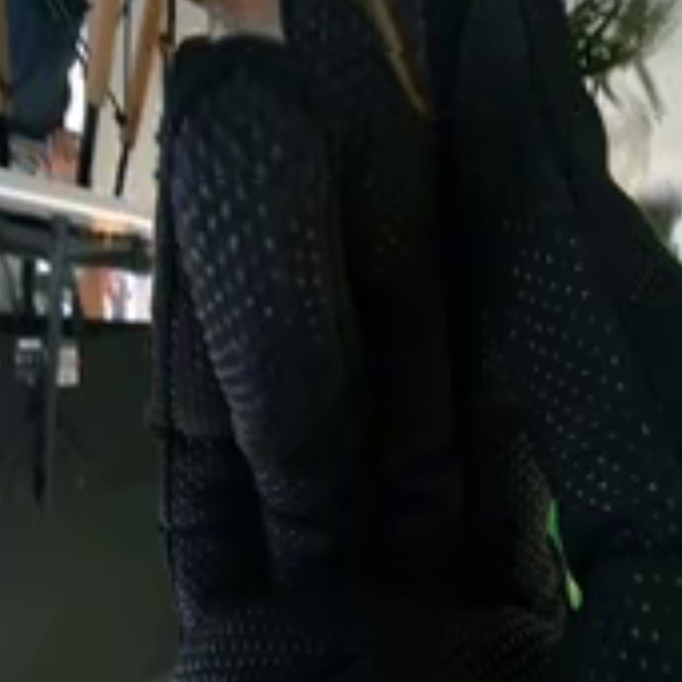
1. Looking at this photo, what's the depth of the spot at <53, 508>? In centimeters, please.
I'd estimate 70.5 cm.
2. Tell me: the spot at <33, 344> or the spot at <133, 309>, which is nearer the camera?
The spot at <33, 344> is closer.
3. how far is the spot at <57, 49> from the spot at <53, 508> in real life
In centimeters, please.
They're about 45.2 cm apart.
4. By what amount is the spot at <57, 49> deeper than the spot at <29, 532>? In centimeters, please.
Something like 15.2 cm.
